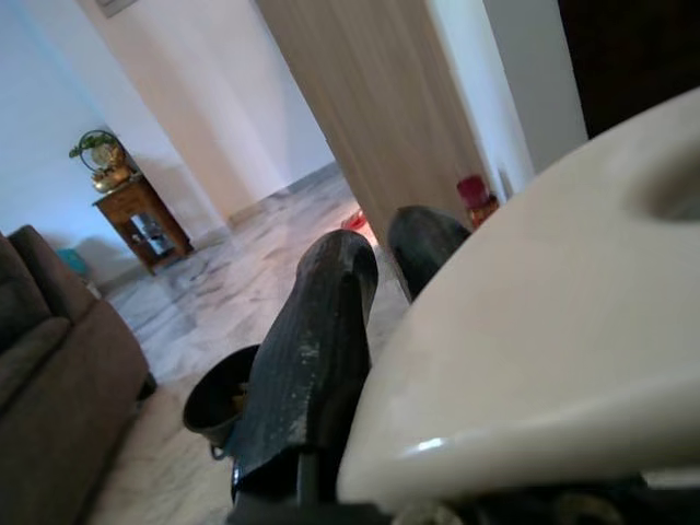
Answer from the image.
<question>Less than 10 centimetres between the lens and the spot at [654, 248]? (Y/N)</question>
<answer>Y</answer>
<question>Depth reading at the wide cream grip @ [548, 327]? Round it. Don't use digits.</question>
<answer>seven centimetres</answer>
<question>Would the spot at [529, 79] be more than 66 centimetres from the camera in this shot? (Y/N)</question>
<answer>Y</answer>
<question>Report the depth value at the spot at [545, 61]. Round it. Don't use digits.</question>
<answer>one hundred one centimetres</answer>
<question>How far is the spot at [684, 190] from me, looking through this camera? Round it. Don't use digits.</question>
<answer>nine centimetres</answer>
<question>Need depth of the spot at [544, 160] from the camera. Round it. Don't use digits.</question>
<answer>one hundred ten centimetres</answer>
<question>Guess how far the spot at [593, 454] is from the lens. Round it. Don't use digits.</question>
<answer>six centimetres</answer>
